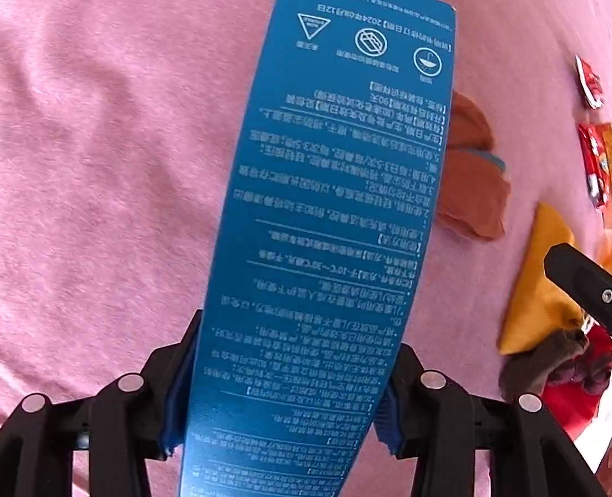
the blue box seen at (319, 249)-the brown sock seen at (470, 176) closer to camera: the blue box
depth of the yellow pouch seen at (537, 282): 8.8 inches
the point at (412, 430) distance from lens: 2.7 inches
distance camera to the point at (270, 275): 2.7 inches
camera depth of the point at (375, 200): 2.7 inches
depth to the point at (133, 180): 6.1 inches
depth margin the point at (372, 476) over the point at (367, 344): 5.2 inches
